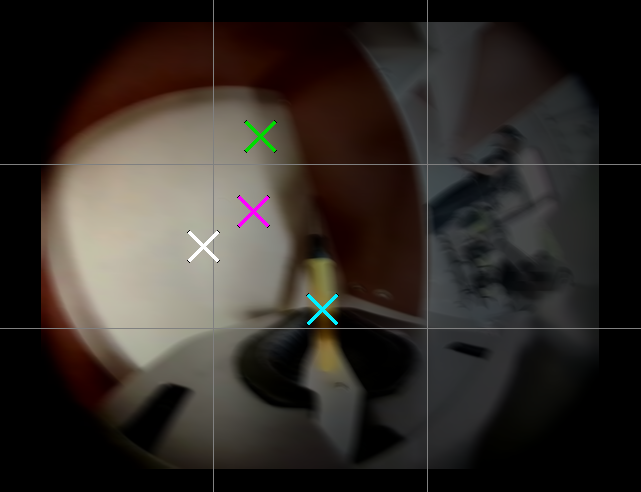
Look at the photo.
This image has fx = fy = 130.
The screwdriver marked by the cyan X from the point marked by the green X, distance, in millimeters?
159 millimeters

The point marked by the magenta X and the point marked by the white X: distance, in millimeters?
45 millimeters

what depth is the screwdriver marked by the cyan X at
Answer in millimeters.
101 millimeters

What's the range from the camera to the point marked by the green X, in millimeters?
91 millimeters

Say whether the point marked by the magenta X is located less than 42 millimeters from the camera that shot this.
no

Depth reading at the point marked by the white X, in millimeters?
71 millimeters

